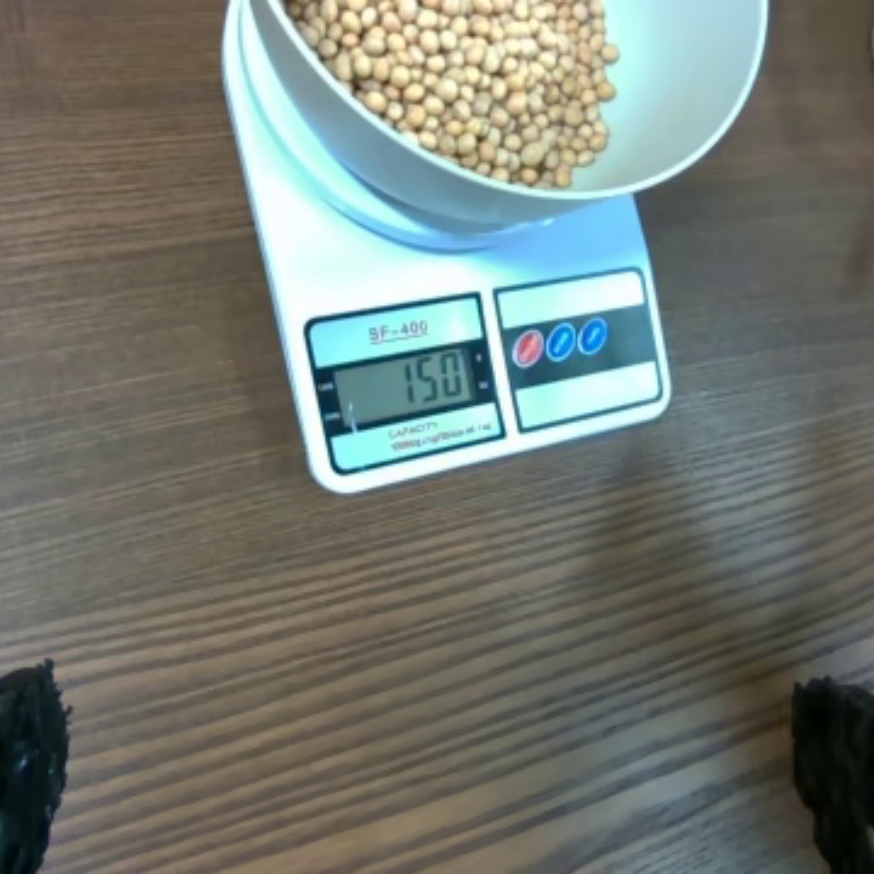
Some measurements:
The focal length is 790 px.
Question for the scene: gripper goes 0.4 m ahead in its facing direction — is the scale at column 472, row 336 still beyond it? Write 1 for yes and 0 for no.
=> 0
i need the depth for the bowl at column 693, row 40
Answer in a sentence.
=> Along the camera's viewing axis, the bowl at column 693, row 40 is 0.271 m out.
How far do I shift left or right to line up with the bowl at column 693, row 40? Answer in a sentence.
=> The left-right offset of the bowl at column 693, row 40 with respect to the end effector is 0.084 m to the right.
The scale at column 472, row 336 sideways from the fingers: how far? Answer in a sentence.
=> Seen from the wrist camera, the scale at column 472, row 336 is offset from the fingertips by 0.008 m to the right.
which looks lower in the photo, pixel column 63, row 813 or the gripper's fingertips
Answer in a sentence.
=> Pixel column 63, row 813 is lower in the photo.
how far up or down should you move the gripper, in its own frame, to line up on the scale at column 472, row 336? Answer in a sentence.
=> The gripper's vertical error to the scale at column 472, row 336, expressed in its own frame, is 0.023 m down.
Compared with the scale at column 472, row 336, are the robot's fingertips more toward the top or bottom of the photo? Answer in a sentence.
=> The robot's fingertips are nearer the bottom of the photo than the scale at column 472, row 336.
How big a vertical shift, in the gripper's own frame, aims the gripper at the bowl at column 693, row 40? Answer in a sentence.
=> In the wrist camera image, the vertical offset of the bowl at column 693, row 40 from the gripper's pointing line is 0.077 m up.
